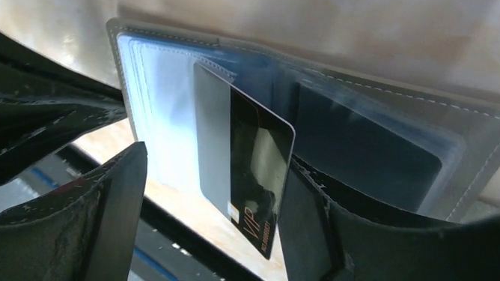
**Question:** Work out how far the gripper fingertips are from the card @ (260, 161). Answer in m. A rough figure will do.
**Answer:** 0.03

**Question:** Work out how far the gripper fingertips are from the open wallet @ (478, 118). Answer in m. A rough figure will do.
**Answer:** 0.10

